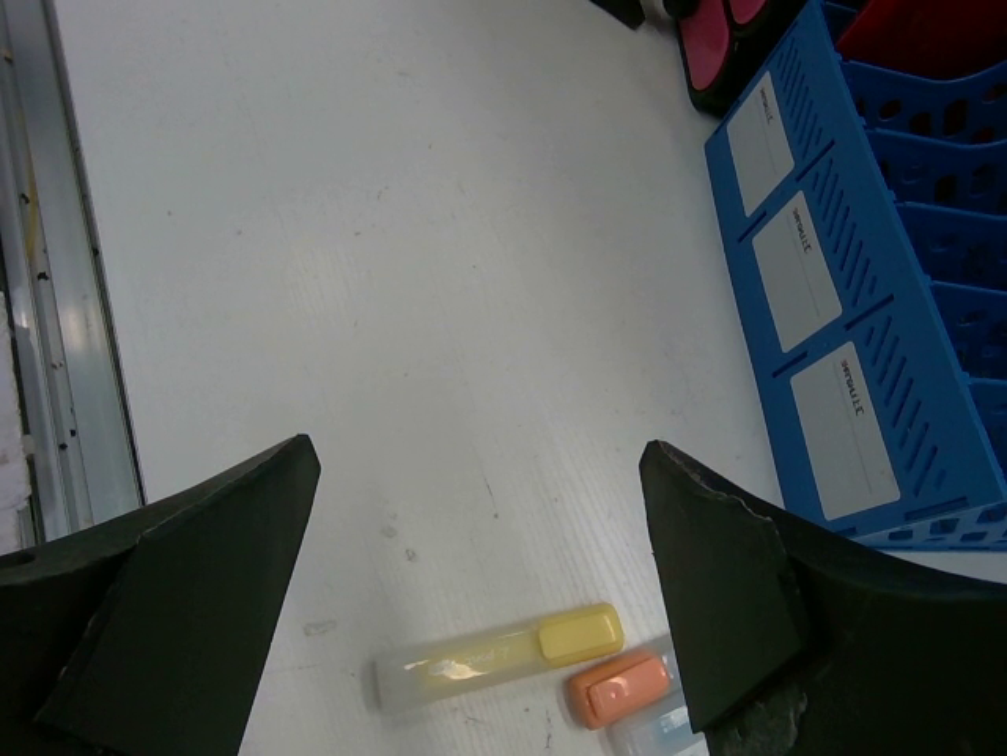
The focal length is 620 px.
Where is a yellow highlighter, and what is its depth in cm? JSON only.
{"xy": [504, 649], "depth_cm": 28.4}
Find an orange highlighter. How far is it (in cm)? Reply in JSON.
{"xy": [617, 687], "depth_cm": 28.2}
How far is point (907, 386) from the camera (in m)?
0.294
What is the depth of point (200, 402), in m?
0.302
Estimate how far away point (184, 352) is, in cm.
31.0
